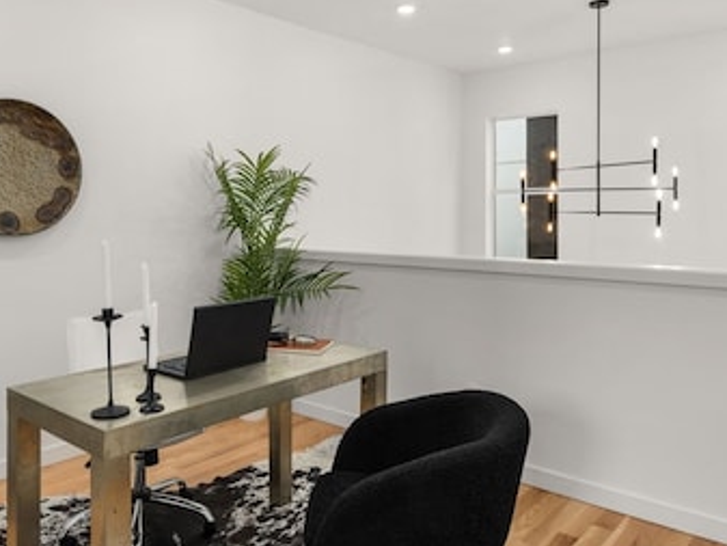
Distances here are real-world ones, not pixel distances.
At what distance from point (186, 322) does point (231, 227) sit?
615mm

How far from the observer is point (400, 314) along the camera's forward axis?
3619 millimetres

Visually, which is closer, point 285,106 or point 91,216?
point 91,216

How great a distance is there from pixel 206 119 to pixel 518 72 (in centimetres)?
323

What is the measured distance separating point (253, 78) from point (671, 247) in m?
3.40

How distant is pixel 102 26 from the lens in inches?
133

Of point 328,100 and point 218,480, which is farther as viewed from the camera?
point 328,100

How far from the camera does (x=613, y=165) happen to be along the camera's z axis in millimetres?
5157

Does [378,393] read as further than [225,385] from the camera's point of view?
Yes

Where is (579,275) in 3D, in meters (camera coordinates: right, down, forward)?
(0.90, 0.00, 2.99)

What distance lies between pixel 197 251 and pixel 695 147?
3755mm

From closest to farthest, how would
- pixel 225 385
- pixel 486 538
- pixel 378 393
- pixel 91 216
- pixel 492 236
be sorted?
pixel 486 538 < pixel 225 385 < pixel 378 393 < pixel 91 216 < pixel 492 236

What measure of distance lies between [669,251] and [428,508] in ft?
14.3

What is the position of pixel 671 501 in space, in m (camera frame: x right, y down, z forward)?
(1.20, 0.88, 2.88)

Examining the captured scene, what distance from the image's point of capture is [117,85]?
136 inches

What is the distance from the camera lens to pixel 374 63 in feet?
17.5

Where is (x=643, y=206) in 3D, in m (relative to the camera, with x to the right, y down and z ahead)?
(2.16, -0.54, 5.49)

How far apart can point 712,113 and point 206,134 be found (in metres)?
3.68

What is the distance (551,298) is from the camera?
3.09m

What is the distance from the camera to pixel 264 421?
4010 millimetres

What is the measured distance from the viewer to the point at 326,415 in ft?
13.3

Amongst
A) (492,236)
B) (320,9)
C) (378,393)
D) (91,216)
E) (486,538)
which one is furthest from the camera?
(492,236)

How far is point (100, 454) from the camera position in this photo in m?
1.70
